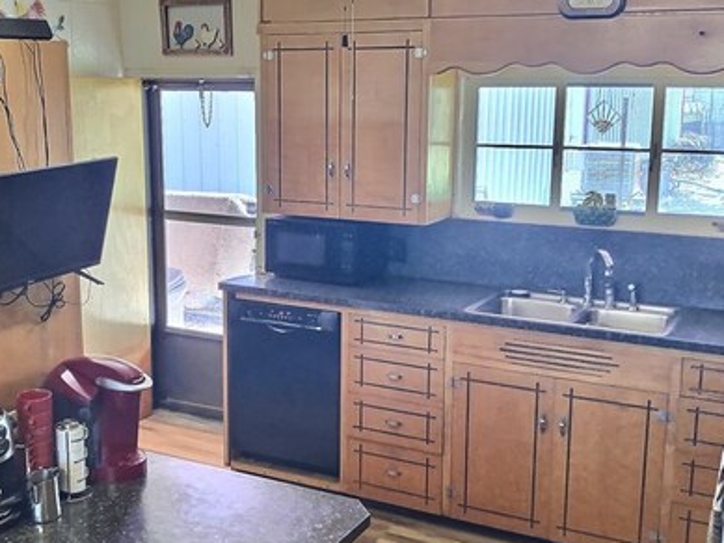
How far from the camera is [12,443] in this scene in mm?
2313

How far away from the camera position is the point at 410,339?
4077 millimetres

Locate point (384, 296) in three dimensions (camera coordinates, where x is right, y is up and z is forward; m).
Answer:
(0.10, -0.11, 4.23)

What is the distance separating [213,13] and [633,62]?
7.48 ft

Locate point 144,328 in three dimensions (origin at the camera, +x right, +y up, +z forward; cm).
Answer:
(-126, -33, 552)

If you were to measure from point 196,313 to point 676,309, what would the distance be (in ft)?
8.88

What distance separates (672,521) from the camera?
145 inches

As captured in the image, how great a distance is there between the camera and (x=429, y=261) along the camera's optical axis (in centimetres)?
463

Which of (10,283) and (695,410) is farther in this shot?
(695,410)

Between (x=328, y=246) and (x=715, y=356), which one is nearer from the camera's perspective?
(x=715, y=356)

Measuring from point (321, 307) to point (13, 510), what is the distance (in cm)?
207

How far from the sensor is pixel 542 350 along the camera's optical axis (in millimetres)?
3821

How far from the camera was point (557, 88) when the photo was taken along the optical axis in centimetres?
423

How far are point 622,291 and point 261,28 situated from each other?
198 cm

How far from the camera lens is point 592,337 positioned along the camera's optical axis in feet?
12.2

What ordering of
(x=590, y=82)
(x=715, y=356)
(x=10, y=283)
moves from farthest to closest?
(x=590, y=82) > (x=715, y=356) > (x=10, y=283)

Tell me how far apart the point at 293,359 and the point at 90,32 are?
2141 mm

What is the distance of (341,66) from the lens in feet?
13.9

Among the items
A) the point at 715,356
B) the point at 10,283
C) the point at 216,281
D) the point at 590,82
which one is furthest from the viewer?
the point at 216,281

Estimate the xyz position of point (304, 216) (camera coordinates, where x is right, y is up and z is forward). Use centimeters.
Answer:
(-27, 26, 448)

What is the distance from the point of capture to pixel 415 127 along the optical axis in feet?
13.5

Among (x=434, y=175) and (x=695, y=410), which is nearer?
(x=695, y=410)

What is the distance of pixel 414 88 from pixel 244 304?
4.06ft
